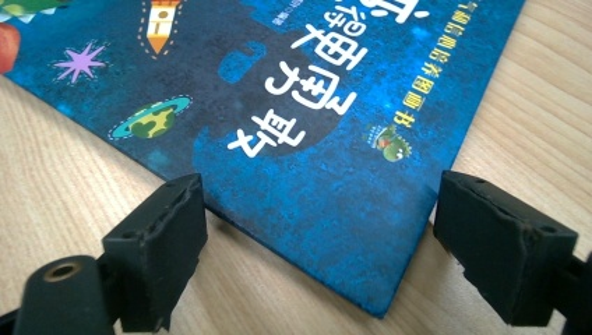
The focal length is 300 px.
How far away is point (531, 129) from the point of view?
12.2 cm

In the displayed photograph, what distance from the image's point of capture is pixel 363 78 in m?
0.114

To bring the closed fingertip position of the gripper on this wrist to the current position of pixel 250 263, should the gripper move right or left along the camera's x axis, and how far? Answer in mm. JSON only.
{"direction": "left", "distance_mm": 24}

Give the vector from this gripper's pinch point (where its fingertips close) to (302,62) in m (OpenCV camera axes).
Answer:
(-0.006, -0.048, 0.007)

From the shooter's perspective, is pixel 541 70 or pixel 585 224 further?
pixel 541 70

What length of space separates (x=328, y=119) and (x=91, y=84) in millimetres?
92

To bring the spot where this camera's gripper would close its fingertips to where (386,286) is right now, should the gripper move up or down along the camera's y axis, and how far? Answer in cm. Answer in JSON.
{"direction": "down", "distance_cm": 2.6}

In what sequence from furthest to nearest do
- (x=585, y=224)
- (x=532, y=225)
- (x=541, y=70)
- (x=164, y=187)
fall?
(x=541, y=70)
(x=585, y=224)
(x=164, y=187)
(x=532, y=225)

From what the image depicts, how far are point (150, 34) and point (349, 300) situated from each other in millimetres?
132

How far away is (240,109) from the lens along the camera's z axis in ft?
0.350

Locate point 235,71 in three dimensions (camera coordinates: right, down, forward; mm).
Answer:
(-23, -37, 117)

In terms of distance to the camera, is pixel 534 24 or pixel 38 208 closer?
pixel 38 208

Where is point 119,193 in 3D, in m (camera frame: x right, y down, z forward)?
(-0.064, 0.010, 0.110)

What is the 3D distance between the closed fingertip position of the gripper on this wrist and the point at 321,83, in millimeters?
38

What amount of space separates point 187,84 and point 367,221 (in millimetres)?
82

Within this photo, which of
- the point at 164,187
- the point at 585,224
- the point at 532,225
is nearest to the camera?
the point at 532,225

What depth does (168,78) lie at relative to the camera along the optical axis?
0.116 m

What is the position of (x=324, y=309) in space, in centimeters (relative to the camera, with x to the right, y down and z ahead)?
(0.9, 4.4, 9.3)

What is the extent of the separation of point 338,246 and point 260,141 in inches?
1.64

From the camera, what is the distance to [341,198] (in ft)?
0.303

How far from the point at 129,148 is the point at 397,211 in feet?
0.297

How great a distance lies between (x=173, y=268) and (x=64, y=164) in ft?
0.269

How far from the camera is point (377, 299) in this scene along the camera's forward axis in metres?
0.081

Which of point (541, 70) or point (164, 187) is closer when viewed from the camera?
point (164, 187)

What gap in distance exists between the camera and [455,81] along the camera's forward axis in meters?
0.113

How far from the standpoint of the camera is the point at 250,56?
4.78 inches

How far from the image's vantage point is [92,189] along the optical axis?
0.111 meters
